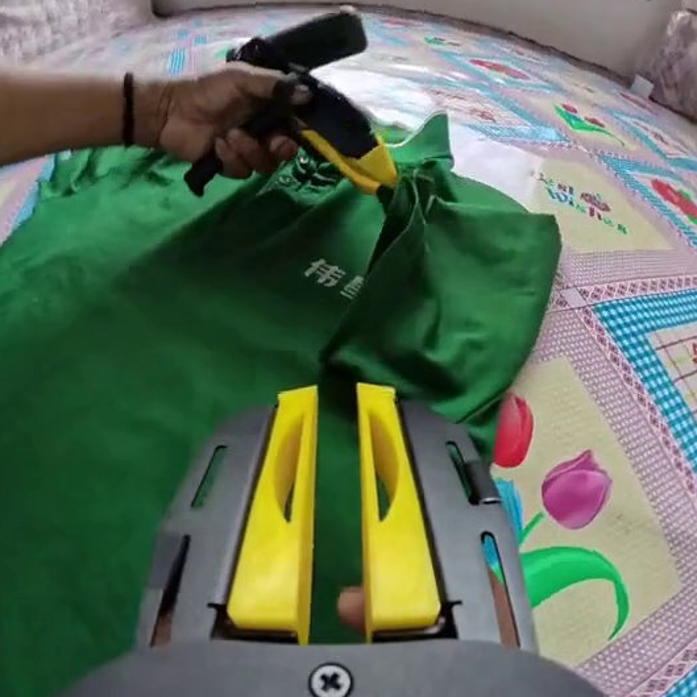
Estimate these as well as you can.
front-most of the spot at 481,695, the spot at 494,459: spot at 481,695
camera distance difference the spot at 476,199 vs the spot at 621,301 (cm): 5.6
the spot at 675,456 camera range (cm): 24.1
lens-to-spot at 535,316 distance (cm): 29.5
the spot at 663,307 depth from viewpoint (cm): 35.0
